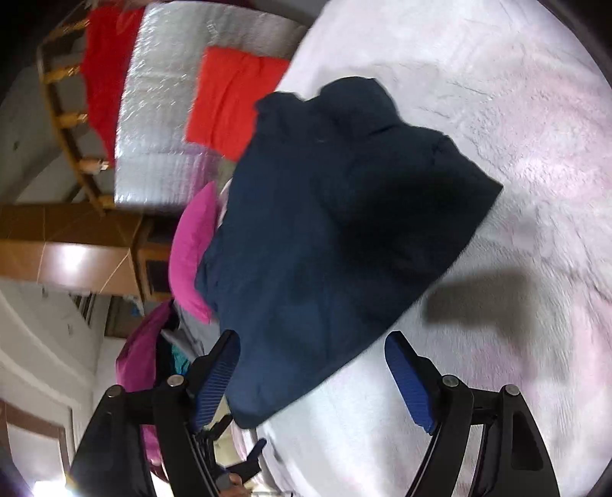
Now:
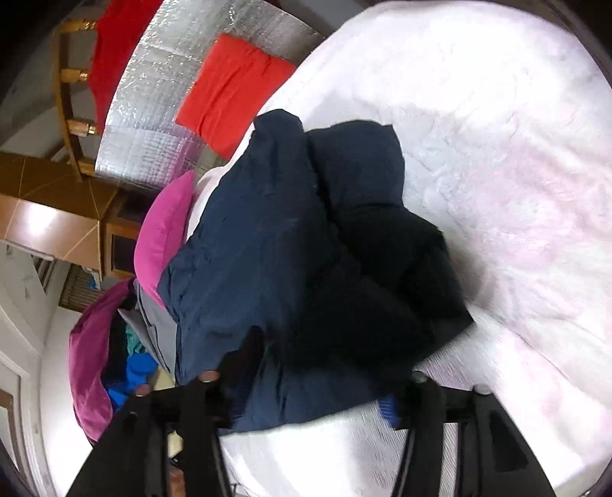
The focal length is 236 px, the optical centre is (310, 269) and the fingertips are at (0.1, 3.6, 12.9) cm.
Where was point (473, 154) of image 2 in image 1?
[489, 89]
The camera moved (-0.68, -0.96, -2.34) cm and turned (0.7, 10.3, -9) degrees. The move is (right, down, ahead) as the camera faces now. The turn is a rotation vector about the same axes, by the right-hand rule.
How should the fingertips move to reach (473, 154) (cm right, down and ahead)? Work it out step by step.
In image 1: (489, 89)
Lens distortion: too large to triangulate
Estimated depth ≈ 12.1 cm
Right of the camera ≈ 11.5 cm
Down from the camera ≈ -8.1 cm
Offset = (right, down, depth) - fingertips = (11.5, -8.1, 12.1) - (0.1, 3.6, 12.9) = (11.4, -11.7, -0.8) cm
Between the fingers? no
